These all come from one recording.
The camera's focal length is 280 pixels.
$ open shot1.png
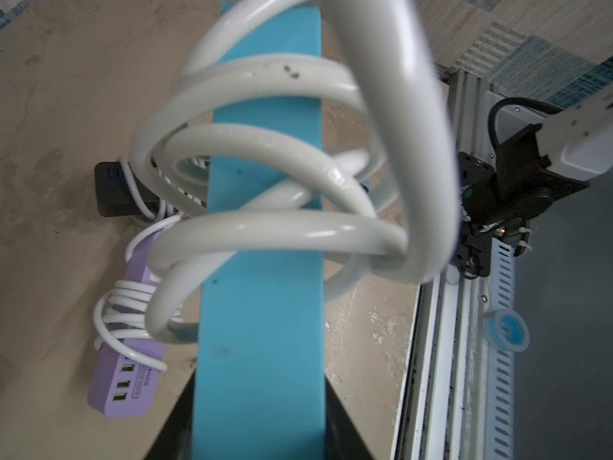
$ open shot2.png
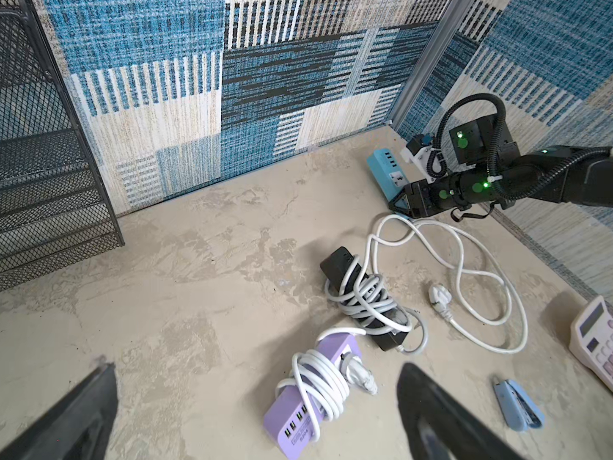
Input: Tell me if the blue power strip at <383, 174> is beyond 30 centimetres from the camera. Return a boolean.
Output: True
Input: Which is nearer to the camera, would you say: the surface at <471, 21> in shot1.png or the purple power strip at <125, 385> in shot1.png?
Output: purple power strip at <125, 385> in shot1.png
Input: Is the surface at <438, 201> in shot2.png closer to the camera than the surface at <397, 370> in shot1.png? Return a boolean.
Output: False
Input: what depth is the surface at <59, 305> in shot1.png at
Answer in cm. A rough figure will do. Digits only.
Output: 27
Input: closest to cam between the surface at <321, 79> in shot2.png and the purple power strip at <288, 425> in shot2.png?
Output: purple power strip at <288, 425> in shot2.png
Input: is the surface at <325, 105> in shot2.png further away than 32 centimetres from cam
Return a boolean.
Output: True
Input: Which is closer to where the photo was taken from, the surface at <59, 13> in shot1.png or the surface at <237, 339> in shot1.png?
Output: surface at <237, 339> in shot1.png
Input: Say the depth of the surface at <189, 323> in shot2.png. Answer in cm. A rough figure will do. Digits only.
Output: 42
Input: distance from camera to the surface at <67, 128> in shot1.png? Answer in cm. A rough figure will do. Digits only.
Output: 32
